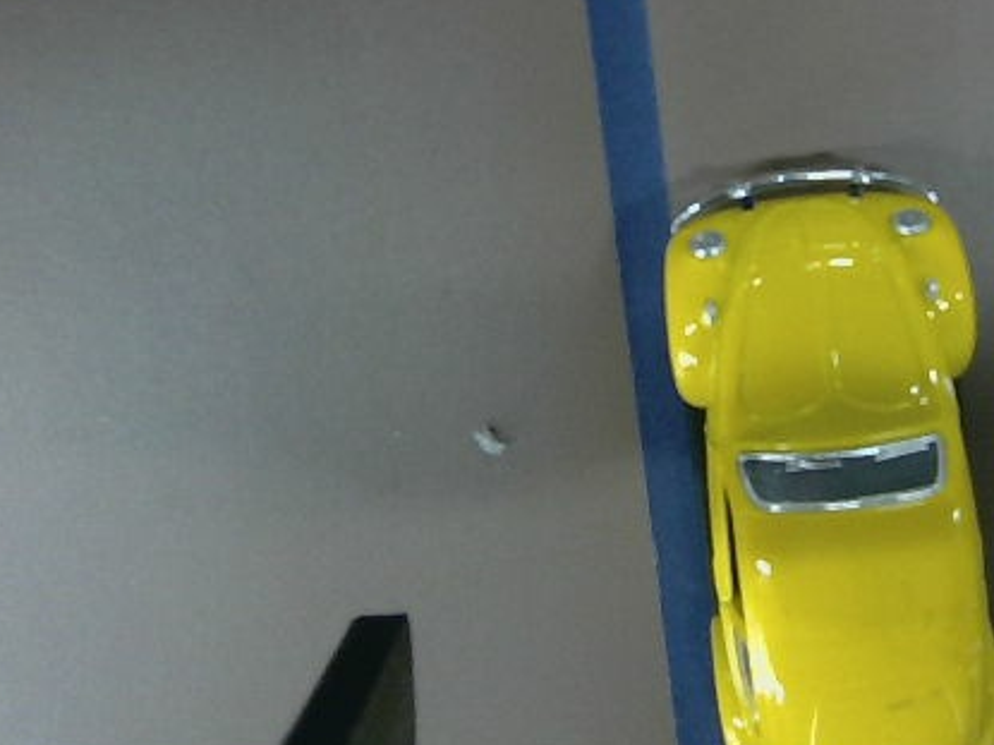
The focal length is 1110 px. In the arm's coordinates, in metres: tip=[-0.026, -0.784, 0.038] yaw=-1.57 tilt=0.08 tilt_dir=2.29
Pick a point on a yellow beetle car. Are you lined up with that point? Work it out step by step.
Yellow beetle car: at (820, 281)
Spot straight below the gripper: (743, 633)
Offset right in the picture ≈ 0.011 m
Offset up in the picture ≈ 0.051 m
Picture right, in the arm's axes = (cos(yaw), sin(yaw)) = (cos(-1.57), sin(-1.57)) = (0.001, -1.000)
Picture up, in the arm's axes = (-sin(yaw), cos(yaw)) = (1.000, 0.001)
Move = offset right × picture right + offset up × picture up = 0.011 × (0.001, -1.000) + 0.051 × (1.000, 0.001) = (0.051, -0.011) m
Goal = tip + move = (-0.026, -0.784) + (0.051, -0.011) = (0.025, -0.795) m
Length of the move = √(0.051² + (-0.011)²) = 0.052 m
Lined up (within 0.02 m)? 0.052 ≥ 0.02, so no
